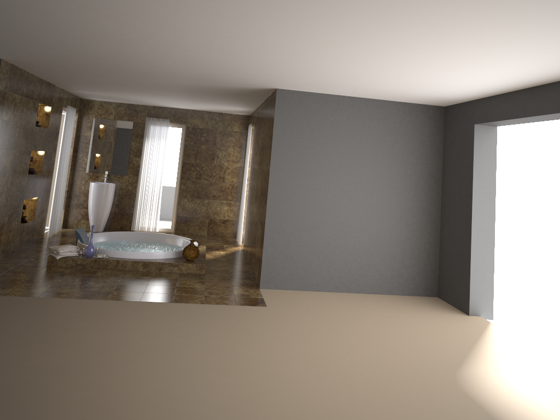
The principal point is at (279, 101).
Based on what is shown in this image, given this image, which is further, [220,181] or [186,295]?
[220,181]

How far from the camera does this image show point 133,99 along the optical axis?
347 inches

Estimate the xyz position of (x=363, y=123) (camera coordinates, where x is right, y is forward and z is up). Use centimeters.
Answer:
(111, 626, -30)

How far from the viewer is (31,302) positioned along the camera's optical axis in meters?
4.60

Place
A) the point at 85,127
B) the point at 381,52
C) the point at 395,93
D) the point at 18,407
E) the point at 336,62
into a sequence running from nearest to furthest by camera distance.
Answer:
1. the point at 18,407
2. the point at 381,52
3. the point at 336,62
4. the point at 395,93
5. the point at 85,127

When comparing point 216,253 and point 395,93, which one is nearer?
point 395,93

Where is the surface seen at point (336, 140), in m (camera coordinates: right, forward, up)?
(0.73, 6.17, -0.51)

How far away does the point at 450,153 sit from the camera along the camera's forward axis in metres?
6.18

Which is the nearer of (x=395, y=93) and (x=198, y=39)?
(x=198, y=39)

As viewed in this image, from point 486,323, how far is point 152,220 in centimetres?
630

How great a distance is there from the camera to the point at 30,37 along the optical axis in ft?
14.5

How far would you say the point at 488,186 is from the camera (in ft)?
18.4

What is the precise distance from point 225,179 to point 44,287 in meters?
4.79

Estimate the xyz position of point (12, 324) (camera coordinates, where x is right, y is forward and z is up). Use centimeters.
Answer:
(-226, 399, -189)

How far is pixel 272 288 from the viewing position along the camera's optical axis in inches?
229

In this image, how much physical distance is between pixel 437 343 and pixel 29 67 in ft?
18.7

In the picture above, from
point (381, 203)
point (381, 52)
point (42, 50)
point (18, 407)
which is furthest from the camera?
point (381, 203)

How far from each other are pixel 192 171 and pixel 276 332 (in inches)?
219

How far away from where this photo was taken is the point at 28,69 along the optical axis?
20.7ft

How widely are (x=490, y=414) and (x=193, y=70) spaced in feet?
13.3

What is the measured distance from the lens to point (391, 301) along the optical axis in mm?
5755

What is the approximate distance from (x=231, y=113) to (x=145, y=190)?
7.51ft

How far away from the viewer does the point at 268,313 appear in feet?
16.0
